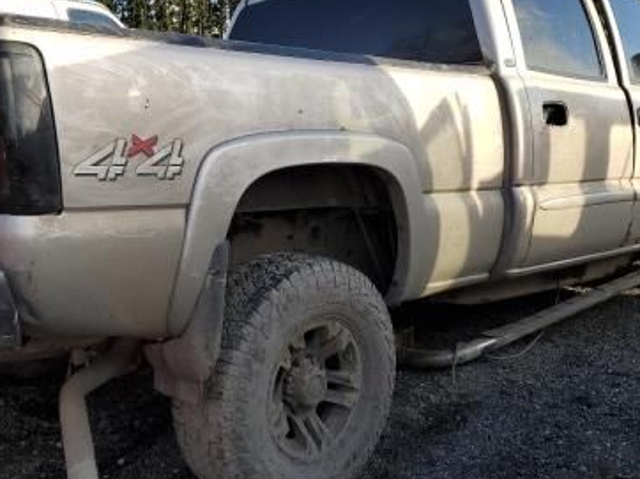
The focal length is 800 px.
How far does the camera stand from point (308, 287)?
2575 mm

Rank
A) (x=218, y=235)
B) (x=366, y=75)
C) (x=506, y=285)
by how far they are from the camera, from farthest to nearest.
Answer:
(x=506, y=285), (x=366, y=75), (x=218, y=235)

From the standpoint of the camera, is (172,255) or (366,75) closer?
(172,255)

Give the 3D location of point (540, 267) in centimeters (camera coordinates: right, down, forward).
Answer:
(103, 13, 379)

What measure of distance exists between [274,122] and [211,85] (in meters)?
0.27

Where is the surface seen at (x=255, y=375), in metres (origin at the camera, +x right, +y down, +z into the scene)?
(-0.20, 0.41, 2.41)

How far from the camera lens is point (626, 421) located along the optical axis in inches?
134

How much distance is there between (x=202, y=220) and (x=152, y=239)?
17 cm

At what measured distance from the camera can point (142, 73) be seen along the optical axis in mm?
2121

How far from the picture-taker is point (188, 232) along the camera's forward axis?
2205 millimetres

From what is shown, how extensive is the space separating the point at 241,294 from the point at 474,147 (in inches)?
50.9

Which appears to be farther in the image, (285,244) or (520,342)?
(520,342)

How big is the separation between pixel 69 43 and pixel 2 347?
79cm

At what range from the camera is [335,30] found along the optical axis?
4.04 metres

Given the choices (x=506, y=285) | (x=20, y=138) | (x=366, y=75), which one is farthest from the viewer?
(x=506, y=285)

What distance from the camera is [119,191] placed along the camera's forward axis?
2.06 m

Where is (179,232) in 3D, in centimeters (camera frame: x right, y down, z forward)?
(-39, -2, 219)

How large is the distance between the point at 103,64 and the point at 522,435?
222 cm

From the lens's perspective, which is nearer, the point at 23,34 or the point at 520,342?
the point at 23,34

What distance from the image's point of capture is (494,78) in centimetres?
342

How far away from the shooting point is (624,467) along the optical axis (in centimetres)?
300

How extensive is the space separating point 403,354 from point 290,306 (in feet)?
4.06

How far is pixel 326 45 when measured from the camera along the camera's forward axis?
13.3 feet
